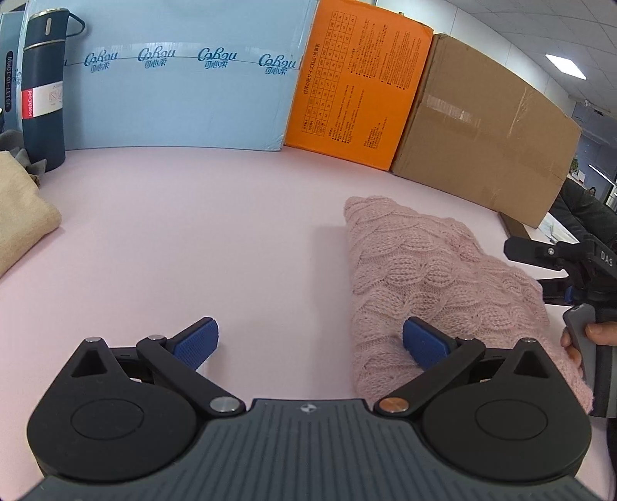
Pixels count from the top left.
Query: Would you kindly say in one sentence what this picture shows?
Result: The picture shows a gripper in front of a pink knitted item on a pale tabletop, with several boxes lined up behind it.
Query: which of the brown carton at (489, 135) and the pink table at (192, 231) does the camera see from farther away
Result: The brown carton is the more distant one.
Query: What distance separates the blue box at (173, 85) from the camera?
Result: 32.0 cm.
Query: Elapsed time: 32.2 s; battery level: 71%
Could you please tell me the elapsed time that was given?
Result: The elapsed time given is 32.2 s.
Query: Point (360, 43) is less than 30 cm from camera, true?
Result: No
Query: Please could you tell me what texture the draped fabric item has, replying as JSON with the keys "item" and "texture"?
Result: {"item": "draped fabric", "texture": "chunky knit with raised, scalloped rows"}
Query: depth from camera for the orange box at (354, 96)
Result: About 42.7 cm from the camera.
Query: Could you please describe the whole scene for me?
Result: A pale pink tabletop holds a pink knitted item draped over something, with boxes and a dark cylindrical flask standing along the back. A black and grey gripper with blue pads reaches in from the bottom, and a hand is holding another dark device at the right edge. An office-like room with a lit ceiling panel is visible in the background.
